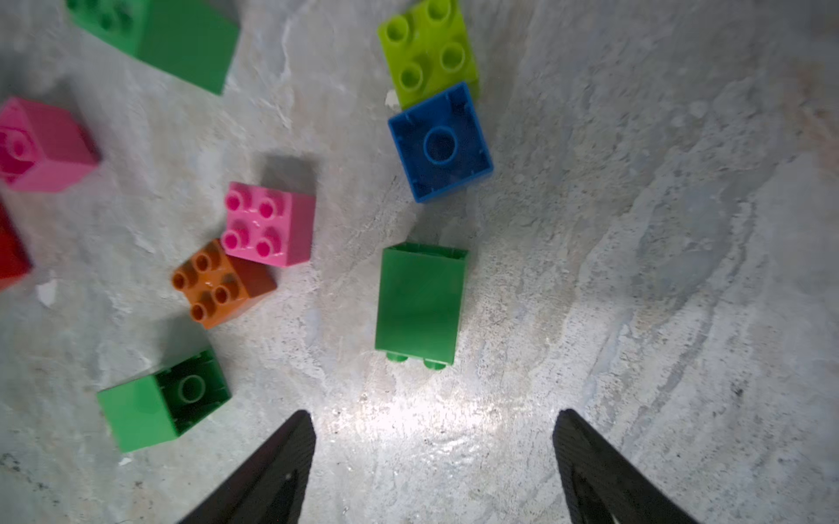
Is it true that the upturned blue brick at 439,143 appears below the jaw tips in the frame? No.
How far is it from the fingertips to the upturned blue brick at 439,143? 0.096 meters in a straight line.
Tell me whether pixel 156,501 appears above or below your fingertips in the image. Pixel 156,501 appears below the fingertips in the image.
